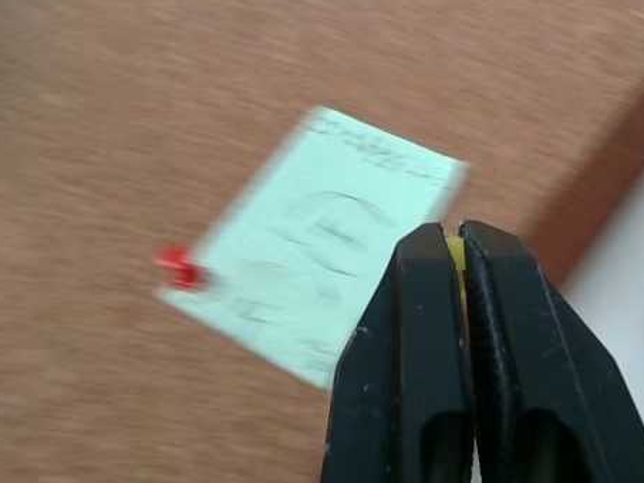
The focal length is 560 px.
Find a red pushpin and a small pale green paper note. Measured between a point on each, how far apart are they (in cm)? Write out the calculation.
Red pushpin: pixel (185, 276), depth ≈ 14.2 cm
Small pale green paper note: pixel (296, 257), depth ≈ 14.9 cm
Gap in the image plane ≈ 2.7 cm
Depth gap = 14.9 - 14.2 = 0.7 cm
Straight-line distance = sqrt(gap in the image plane^2 + depth gap^2) = sqrt(2.7^2 + 0.7^2) = 2.8 cm
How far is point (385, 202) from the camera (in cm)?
16.0
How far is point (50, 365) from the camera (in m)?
0.132
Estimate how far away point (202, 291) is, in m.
0.143
